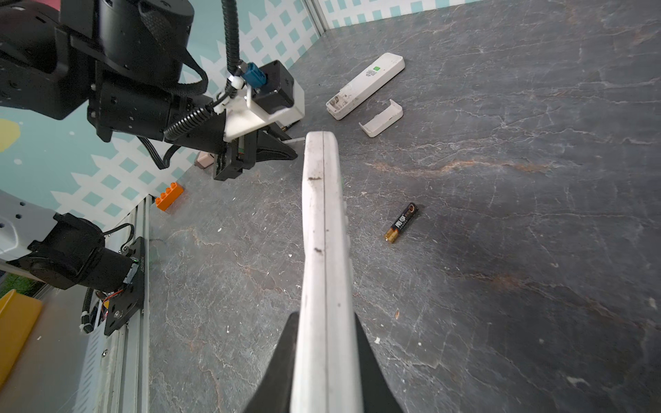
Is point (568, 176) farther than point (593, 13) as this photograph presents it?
No

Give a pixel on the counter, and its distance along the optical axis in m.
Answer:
[501, 250], 0.179 m

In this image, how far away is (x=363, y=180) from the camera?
0.29 meters

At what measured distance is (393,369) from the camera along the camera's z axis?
0.560 ft

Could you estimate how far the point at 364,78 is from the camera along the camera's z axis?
39.5 centimetres

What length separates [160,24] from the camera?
170 mm

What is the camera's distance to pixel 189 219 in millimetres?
462

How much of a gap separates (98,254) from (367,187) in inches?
17.61

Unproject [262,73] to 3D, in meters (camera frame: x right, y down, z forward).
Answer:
(-0.055, -0.101, 0.203)

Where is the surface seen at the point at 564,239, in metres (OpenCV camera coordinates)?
(0.169, 0.028, 0.163)

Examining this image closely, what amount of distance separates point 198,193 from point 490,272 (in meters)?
0.53

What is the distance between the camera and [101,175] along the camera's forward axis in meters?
0.60

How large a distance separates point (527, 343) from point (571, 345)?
0.067ft

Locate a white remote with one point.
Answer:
(322,221)

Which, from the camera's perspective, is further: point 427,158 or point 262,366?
point 427,158

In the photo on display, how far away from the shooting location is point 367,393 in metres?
0.06

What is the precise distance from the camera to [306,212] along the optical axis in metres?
0.08

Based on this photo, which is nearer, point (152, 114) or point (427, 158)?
point (152, 114)

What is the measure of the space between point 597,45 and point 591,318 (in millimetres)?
258
